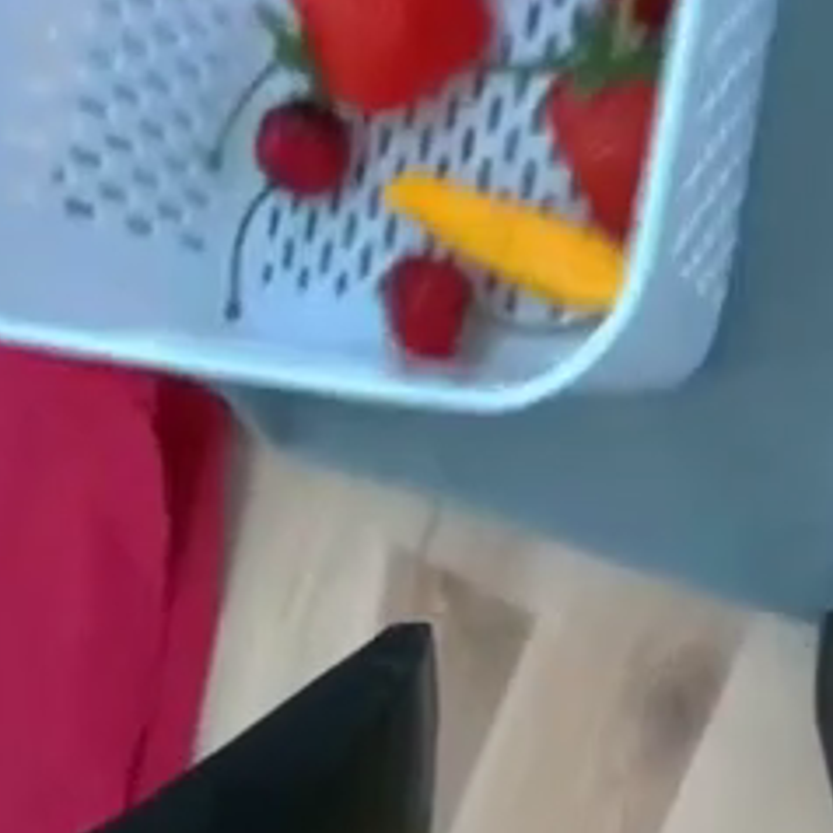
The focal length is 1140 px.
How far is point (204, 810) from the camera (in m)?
0.07
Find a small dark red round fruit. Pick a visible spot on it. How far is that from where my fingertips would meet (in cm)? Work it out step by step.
Where the fingertips would meet: pixel (620, 667), depth ≈ 11.0 cm
Small dark red round fruit: pixel (306, 148), depth ≈ 26.1 cm
Forward = object depth - fingertip depth = 26.1 - 11.0 = 15.1 cm
Right of the fingertips ≈ -5.8 cm
Down from the fingertips ≈ -9.3 cm
Straight-line distance = √(forward² + right² + down²) = √(15.1² + (-5.8)² + (-9.3)²) = 18.7 cm
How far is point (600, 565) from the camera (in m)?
0.25
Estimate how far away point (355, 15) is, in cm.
24.4
